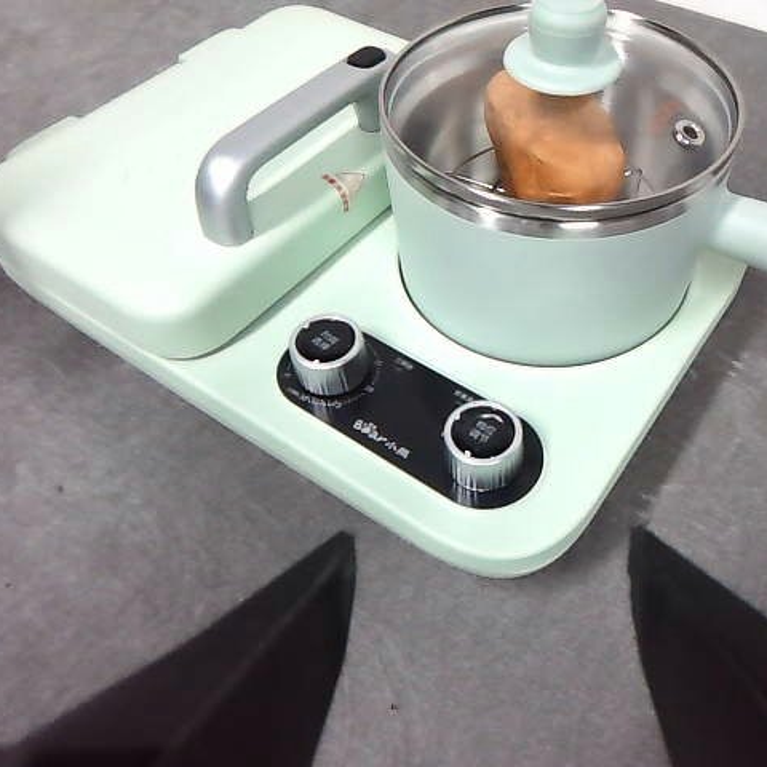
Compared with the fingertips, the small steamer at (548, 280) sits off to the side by 2.4 cm to the right.
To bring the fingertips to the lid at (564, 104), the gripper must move 3.2 cm to the right, 7.1 cm up and 22.9 cm forward.
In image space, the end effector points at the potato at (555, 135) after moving up.
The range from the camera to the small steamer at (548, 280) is 29.7 cm.
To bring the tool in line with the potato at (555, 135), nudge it right.
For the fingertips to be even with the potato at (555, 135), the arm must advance 23.2 cm.
